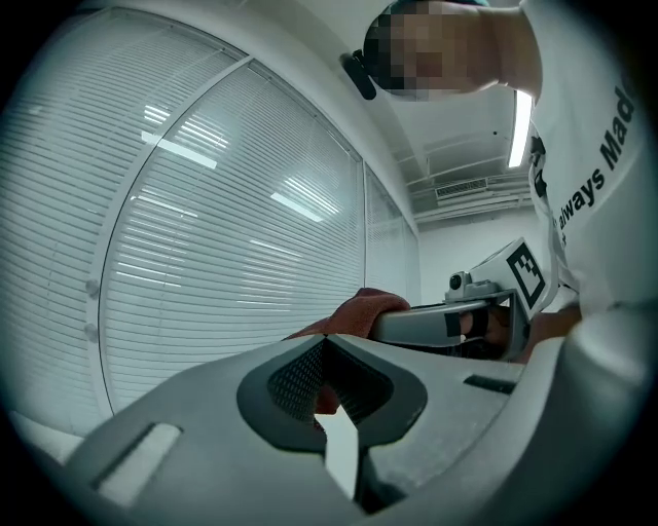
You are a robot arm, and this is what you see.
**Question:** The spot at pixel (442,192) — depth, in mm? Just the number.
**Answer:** 1923

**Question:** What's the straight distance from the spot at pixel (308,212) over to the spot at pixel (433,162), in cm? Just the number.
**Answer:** 246.7

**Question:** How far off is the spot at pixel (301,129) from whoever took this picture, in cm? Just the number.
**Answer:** 62.8

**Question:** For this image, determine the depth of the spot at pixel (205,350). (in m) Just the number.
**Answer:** 0.298

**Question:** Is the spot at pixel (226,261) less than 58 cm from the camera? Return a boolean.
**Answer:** True

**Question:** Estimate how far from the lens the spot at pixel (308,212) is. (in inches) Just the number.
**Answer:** 24.4

